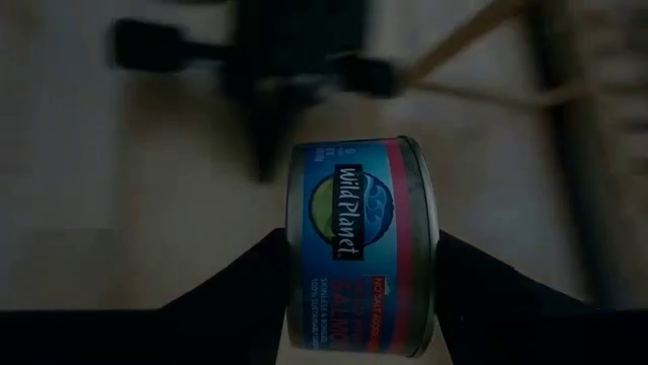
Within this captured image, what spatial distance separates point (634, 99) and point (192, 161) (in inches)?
24.85

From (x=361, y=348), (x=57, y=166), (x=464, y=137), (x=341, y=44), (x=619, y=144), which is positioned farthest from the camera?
(x=619, y=144)

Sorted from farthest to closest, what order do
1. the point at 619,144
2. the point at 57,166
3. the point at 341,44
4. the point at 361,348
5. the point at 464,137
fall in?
the point at 619,144 → the point at 464,137 → the point at 57,166 → the point at 341,44 → the point at 361,348

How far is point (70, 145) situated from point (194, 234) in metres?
0.097

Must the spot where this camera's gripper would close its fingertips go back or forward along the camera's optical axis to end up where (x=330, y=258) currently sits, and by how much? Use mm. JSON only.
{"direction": "back", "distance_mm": 20}

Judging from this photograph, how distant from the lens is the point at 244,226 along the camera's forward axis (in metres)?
0.245

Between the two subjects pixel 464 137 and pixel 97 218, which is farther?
pixel 464 137

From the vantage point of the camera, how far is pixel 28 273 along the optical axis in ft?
0.611

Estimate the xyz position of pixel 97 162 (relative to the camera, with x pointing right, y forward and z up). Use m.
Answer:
(-0.150, 0.214, 0.014)

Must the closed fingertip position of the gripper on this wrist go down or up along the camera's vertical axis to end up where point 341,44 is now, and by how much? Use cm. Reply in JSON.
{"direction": "up", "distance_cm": 9.0}

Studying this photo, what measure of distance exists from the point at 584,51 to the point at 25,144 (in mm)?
661

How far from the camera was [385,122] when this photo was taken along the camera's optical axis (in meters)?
0.328

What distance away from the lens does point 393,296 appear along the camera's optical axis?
0.291 ft

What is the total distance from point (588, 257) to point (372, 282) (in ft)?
1.565

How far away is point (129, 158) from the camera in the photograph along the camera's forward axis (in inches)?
8.75

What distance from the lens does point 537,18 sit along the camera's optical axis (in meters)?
0.507

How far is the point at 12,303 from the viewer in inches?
7.11

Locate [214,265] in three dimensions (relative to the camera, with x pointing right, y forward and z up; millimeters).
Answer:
(-78, 230, -57)

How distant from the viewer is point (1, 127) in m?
0.197

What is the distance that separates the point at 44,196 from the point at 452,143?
35.6 cm

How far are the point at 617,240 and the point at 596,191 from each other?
70mm

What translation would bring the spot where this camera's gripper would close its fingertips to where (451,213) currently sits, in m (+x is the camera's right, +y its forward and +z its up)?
(0.119, 0.228, -0.011)

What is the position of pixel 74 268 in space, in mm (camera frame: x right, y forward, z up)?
(-151, 195, -50)

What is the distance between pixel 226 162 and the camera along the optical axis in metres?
0.250

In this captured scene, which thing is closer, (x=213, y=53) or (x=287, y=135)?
(x=213, y=53)

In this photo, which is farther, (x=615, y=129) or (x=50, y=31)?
(x=615, y=129)

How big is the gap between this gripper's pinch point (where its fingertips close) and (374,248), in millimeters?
20
